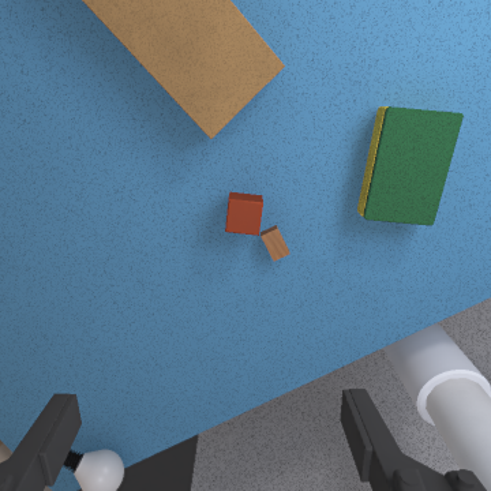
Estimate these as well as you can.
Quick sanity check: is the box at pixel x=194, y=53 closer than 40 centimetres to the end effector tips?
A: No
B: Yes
B
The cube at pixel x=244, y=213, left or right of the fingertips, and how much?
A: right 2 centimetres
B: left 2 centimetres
A
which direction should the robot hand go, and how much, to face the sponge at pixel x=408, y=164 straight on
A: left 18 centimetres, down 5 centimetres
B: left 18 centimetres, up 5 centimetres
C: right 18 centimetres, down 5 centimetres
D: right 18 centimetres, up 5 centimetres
D
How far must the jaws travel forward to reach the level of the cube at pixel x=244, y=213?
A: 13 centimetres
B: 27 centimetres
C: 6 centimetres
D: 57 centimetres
B
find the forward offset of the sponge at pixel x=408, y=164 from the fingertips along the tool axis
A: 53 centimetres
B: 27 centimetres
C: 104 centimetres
B
